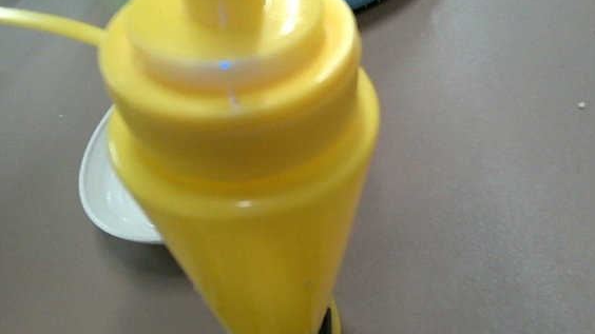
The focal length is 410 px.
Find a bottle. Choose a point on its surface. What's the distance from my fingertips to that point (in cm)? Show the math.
Where the fingertips would meet: pixel (295, 332), depth ~ 16.4 cm
Bottle: pixel (243, 124), depth ~ 5.6 cm
Ahead = object depth - fingertip depth = 5.6 - 16.4 = -10.8 cm
Right of the fingertips ~ 0.0 cm
Down from the fingertips ~ -6.8 cm
Straight-line distance = sqrt(ahead**2 + right**2 + down**2) = sqrt((-10.8)**2 + 0.0**2 + (-6.8)**2) = 12.8 cm
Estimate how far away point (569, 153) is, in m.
0.19
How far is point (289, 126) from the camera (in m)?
0.06
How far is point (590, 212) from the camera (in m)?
0.17
